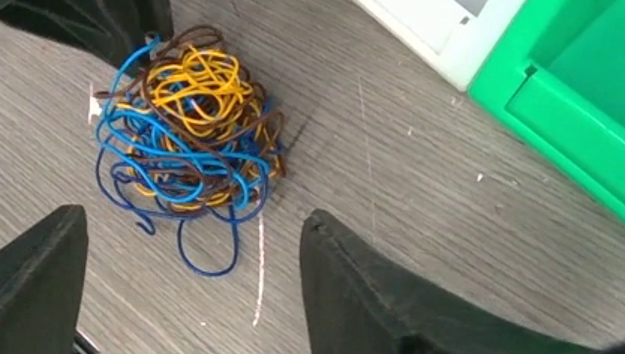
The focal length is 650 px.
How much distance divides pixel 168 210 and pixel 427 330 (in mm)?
244

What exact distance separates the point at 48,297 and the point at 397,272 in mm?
59

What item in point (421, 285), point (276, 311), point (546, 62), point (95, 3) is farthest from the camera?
point (276, 311)

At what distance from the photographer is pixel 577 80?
27.8 centimetres

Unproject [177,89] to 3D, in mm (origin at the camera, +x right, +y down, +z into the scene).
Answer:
(-58, -38, 272)

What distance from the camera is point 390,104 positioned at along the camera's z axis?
0.982 ft

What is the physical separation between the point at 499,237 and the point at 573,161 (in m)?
0.050

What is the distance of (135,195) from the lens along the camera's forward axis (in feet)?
1.066

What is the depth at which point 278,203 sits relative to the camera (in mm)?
306

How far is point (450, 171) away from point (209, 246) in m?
0.116

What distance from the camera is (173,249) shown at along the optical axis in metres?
0.316

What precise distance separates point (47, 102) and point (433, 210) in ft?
0.707

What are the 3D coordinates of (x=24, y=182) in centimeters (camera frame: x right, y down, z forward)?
(-16.2, 0.3, 34.4)

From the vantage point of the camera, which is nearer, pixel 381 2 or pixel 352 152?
pixel 381 2

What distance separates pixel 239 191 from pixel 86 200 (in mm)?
99

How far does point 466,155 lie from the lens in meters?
0.289

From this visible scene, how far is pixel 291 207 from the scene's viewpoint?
0.999 feet

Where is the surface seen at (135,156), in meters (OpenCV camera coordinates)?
(-0.077, -0.009, 0.274)

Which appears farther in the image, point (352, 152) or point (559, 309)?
point (352, 152)

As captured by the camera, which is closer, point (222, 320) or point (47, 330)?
point (47, 330)

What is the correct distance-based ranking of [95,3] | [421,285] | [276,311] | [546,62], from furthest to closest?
[276,311] > [546,62] > [95,3] > [421,285]

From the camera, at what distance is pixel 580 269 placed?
27.3 centimetres

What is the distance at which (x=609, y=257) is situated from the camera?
0.271m
